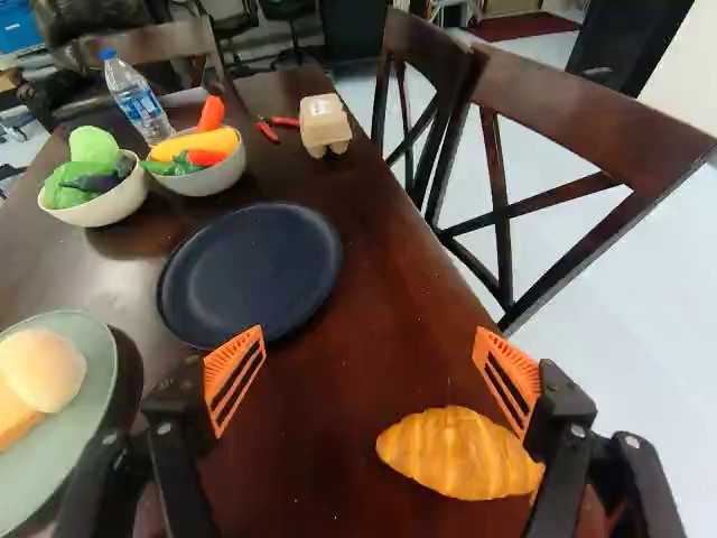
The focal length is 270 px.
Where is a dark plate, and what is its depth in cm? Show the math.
Pixel: (248, 272)
Edge pixels: (167, 324), (334, 229)
Span in pixels = √((334 − 167)² + (324 − 229)²) = 192 px
True span ≈ 24.5 cm
Distance = focal length × true span / span in pixels = 270 × 24.5 / 192 = 34.5 cm
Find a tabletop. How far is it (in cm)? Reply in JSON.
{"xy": [381, 335], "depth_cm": 31.6}
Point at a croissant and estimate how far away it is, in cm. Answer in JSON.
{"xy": [457, 454], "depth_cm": 21.0}
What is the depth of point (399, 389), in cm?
28.1
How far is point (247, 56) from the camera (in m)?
2.883
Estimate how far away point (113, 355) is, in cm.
30.1
